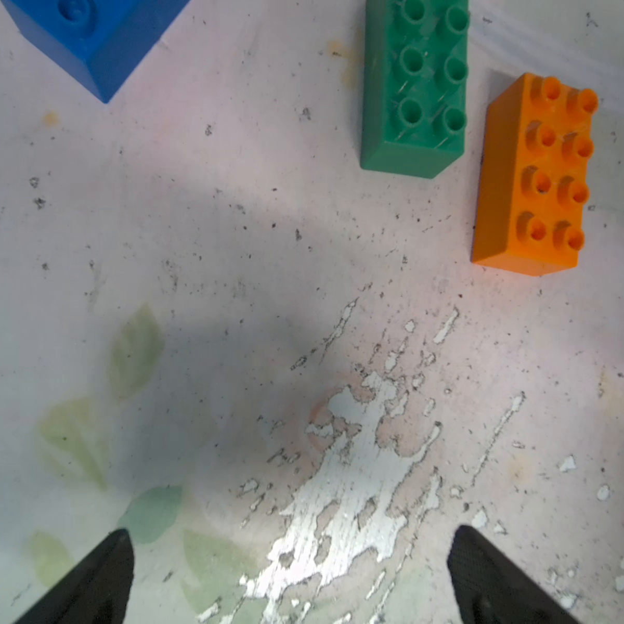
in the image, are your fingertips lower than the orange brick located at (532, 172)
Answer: Yes
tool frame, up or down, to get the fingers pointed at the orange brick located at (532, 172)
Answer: Up
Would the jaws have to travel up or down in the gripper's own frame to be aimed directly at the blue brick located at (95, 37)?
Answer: Up
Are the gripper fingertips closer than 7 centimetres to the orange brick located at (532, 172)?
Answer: No
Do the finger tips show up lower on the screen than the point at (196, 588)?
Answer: No
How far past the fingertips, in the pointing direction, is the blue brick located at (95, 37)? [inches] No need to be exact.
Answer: 3 inches
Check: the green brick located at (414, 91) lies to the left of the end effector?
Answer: No
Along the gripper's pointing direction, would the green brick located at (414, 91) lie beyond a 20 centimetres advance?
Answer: No
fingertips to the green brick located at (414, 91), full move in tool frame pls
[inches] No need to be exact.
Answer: Right by 2 inches; up by 4 inches; forward by 3 inches
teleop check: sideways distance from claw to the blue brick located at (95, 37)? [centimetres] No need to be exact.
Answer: Left by 6 centimetres
